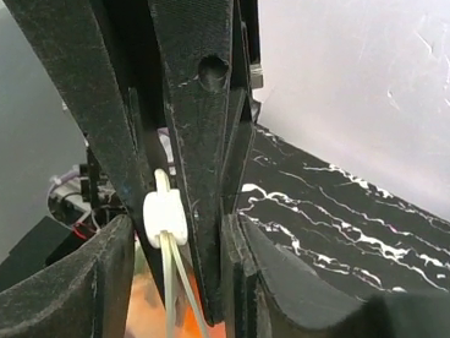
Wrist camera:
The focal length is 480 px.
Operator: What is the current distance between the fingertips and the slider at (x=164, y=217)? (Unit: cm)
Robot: 0.9 cm
